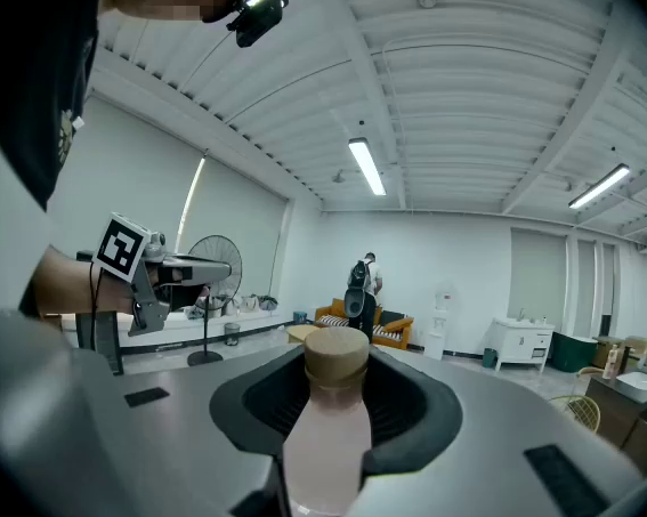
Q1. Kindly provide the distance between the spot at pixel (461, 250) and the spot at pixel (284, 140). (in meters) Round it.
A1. About 3.46 m

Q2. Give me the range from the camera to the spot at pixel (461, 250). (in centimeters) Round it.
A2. About 264 cm

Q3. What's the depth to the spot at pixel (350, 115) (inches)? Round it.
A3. About 60 in

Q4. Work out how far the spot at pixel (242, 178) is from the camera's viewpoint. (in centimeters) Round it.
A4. About 256 cm

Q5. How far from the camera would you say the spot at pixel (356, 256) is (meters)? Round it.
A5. About 3.67 m

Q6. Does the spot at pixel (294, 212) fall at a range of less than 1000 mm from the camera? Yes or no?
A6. No

